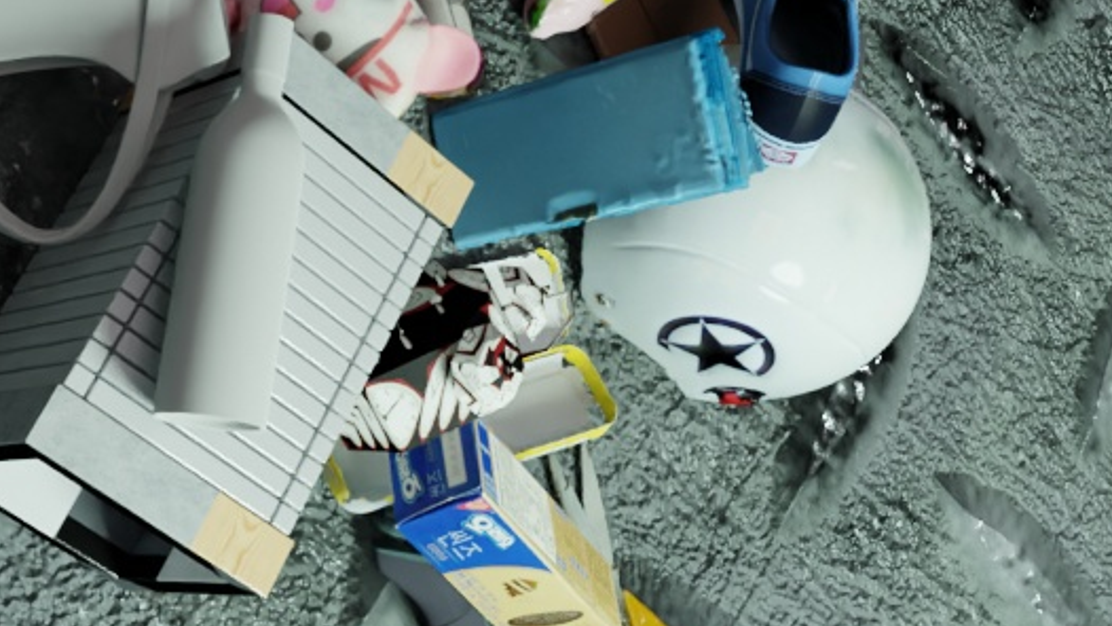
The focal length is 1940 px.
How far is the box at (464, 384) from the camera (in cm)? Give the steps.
Opposite edges: (324, 487), (609, 393)
Physical size ~ 17.9 cm
Size in pixels = sqrt((609 - 324)**2 + (487 - 393)**2) = 300 px
Distance = focal length * physical size / size in pixels = 1940 * 17.9 / 300 = 115.8 cm
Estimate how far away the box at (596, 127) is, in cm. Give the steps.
Opposite edges: (451, 227), (758, 142)
Physical size ~ 18.5 cm
Size in pixels = sqrt((758 - 451)**2 + (227 - 142)**2) = 319 px
Distance = focal length * physical size / size in pixels = 1940 * 18.5 / 319 = 112.5 cm
